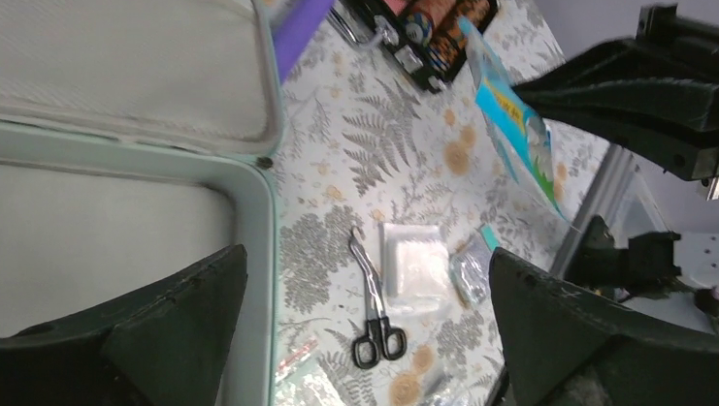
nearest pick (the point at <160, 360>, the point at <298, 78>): the point at <160, 360>
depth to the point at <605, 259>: 61.3cm
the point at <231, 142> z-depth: 29.1cm
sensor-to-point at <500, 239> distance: 56.8cm
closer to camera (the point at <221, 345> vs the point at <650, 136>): the point at <221, 345>
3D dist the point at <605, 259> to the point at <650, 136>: 46.7cm
